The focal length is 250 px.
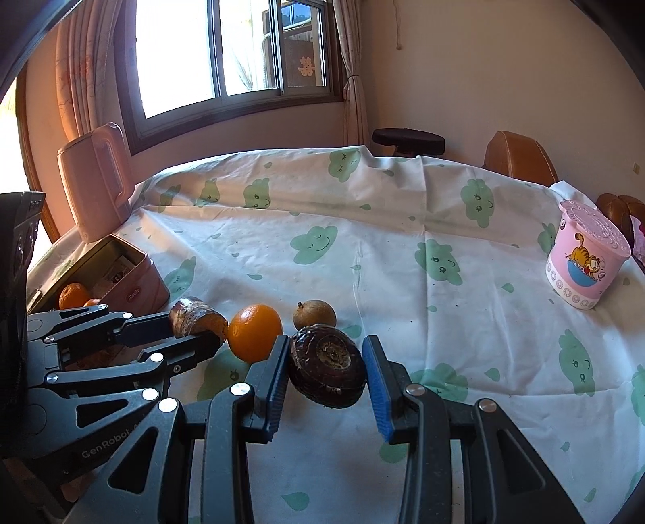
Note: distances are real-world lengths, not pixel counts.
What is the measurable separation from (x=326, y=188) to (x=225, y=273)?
16.1 cm

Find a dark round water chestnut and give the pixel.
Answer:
[327, 365]

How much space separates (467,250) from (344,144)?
2196 mm

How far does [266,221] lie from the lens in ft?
0.951

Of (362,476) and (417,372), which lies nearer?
(362,476)

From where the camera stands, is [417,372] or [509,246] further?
[509,246]

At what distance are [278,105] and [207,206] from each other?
1485mm

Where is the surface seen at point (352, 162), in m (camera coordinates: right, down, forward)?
(0.035, -0.149, 0.295)

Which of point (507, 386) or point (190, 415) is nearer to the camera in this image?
point (190, 415)

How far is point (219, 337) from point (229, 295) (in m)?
0.063

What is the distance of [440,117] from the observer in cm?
168.4

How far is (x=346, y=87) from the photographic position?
5.598 ft

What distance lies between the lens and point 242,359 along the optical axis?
0.142 metres

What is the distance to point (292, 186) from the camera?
303 mm

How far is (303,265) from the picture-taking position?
22.3 cm

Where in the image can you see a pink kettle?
(96,181)

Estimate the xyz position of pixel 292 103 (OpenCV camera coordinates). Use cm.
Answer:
(-23.1, -124.0, 143.9)

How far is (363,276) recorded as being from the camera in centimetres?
20.4

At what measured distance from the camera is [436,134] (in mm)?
1805
